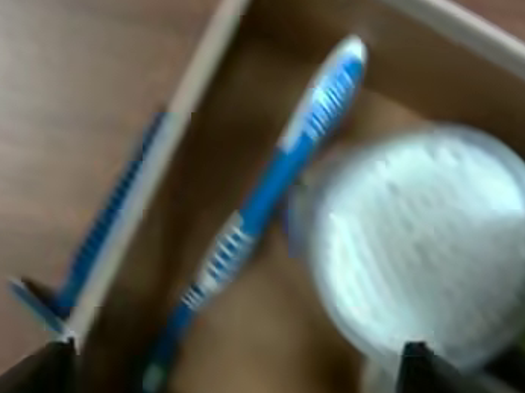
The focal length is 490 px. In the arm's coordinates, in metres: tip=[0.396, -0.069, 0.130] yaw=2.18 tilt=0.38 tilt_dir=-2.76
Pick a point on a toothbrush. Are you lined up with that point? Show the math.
Toothbrush: at (255, 214)
Going straight down, the gripper lands at: (215, 252)
Error right in the picture ≈ 0.015 m
Error up in the picture ≈ 0.018 m
Picture right, in the arm's axes = (cos(yaw), sin(yaw)) = (cos(2.18), sin(2.18)) = (-0.572, 0.820)
Picture up, in the arm's axes = (-sin(yaw), cos(yaw)) = (-0.820, -0.572)
Move = error right × picture right + error up × picture up = 0.015 × (-0.572, 0.820) + 0.018 × (-0.820, -0.572) = (-0.023, 0.002) m
Goal = tip + move = (0.396, -0.069) + (-0.023, 0.002) = (0.373, -0.067) m
Distance to move = √((-0.023)² + 0.002²) = 0.023 m
Lined up (within 0.02 m)? 0.023 ≥ 0.02, so no
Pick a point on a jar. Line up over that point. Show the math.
Jar: at (431, 246)
Going straight down, the gripper lands at: (215, 252)
Error right in the picture ≈ 0.064 m
Error up in the picture ≈ 0.014 m
Picture right, in the arm's axes = (cos(yaw), sin(yaw)) = (cos(2.18), sin(2.18)) = (-0.572, 0.820)
Picture up, in the arm's axes = (-sin(yaw), cos(yaw)) = (-0.820, -0.572)
Move = error right × picture right + error up × picture up = 0.064 × (-0.572, 0.820) + 0.014 × (-0.820, -0.572) = (-0.048, 0.044) m
Goal = tip + move = (0.396, -0.069) + (-0.048, 0.044) = (0.348, -0.025) m
Distance to move = √((-0.048)² + 0.044²) = 0.065 m
Lined up before the move (within 0.02 m)? 0.065 ≥ 0.02, so no
